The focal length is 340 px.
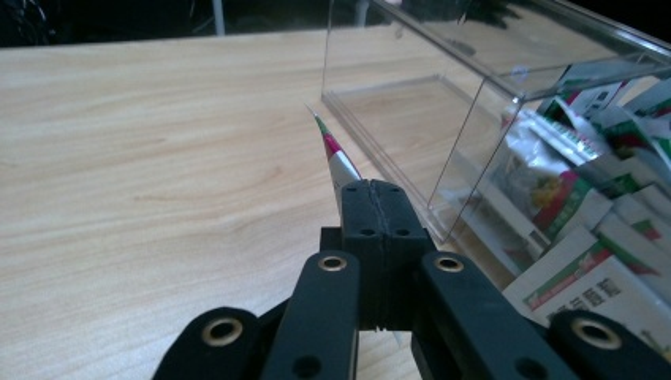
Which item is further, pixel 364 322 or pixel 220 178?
pixel 220 178

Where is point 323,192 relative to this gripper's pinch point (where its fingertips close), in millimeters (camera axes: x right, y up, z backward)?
(-18, 6, -132)

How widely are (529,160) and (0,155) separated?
326 millimetres

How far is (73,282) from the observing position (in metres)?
0.178

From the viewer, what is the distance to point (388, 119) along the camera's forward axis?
0.240 metres

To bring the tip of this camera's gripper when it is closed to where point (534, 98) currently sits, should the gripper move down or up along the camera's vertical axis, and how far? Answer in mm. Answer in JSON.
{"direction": "up", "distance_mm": 48}

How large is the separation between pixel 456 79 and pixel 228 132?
181 millimetres

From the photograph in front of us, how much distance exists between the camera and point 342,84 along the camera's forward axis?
28.7 cm

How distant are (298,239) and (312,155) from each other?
0.081m

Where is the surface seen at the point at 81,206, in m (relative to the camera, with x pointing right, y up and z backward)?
(-0.157, -0.010, -0.211)

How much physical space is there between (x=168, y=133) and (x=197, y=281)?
0.136 m

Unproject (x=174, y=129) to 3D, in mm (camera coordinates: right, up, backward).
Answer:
(-128, 49, -273)

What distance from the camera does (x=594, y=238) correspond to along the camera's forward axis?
0.142m

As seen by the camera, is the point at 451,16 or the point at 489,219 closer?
the point at 489,219

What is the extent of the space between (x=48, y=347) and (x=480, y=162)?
224mm

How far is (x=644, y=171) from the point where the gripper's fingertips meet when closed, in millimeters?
100

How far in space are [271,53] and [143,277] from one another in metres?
0.284

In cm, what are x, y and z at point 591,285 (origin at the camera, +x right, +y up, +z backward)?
(11.0, -4.1, -14.7)

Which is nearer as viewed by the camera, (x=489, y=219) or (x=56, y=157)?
(x=489, y=219)

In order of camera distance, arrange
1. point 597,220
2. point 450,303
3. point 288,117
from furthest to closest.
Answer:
point 288,117 → point 597,220 → point 450,303

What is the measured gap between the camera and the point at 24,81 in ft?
0.957

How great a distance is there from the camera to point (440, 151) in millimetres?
201

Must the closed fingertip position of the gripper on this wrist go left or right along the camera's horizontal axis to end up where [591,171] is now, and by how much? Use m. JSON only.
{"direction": "right", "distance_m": 0.093}

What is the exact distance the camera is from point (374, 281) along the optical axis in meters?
0.083

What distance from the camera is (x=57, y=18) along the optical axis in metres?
1.358

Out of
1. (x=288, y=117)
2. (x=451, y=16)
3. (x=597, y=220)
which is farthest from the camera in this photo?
(x=451, y=16)

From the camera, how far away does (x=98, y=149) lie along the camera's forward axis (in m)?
0.247
